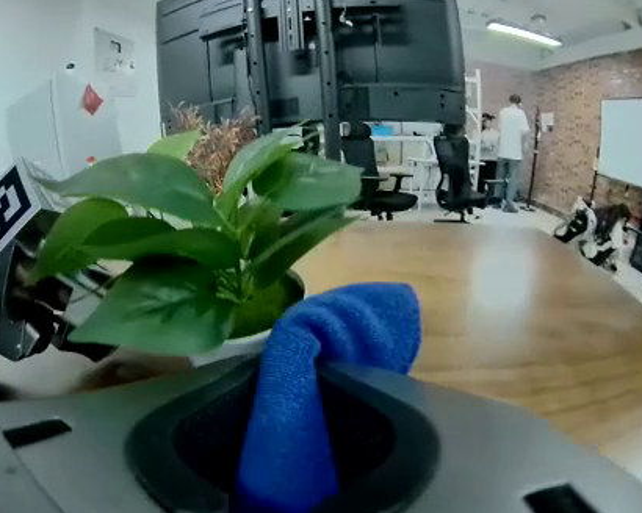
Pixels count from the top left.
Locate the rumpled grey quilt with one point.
no rumpled grey quilt in this image

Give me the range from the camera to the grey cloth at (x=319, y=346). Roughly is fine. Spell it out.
not in view

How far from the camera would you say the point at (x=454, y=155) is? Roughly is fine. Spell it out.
seventy-five inches

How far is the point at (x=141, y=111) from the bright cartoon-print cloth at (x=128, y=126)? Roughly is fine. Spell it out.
no bright cartoon-print cloth in this image

